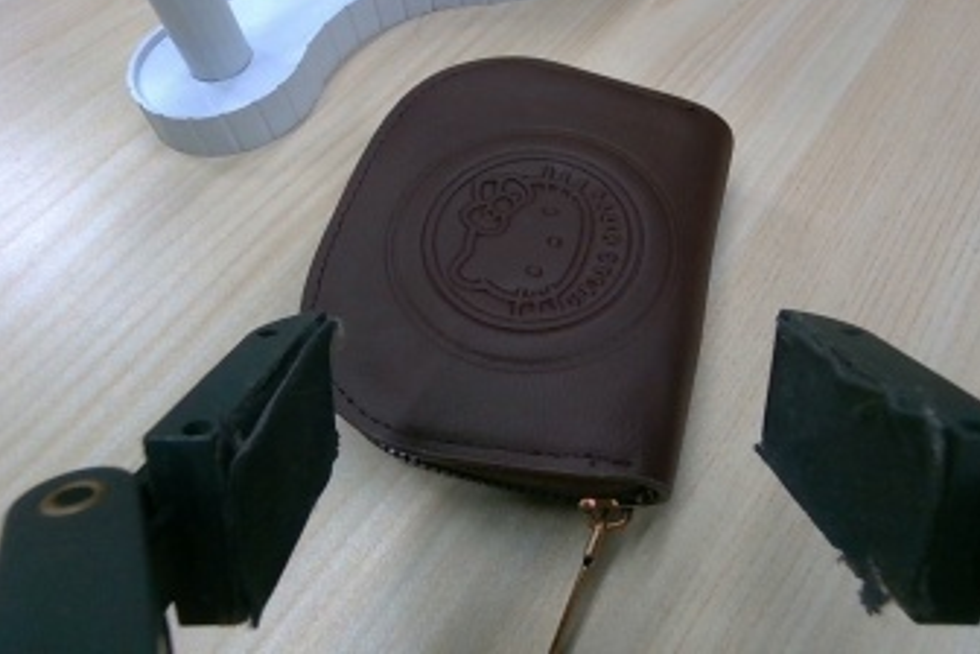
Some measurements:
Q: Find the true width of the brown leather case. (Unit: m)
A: The brown leather case has a width of 0.086 m.
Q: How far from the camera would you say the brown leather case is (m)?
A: In camera coordinates, the brown leather case has a depth of 0.137 m.
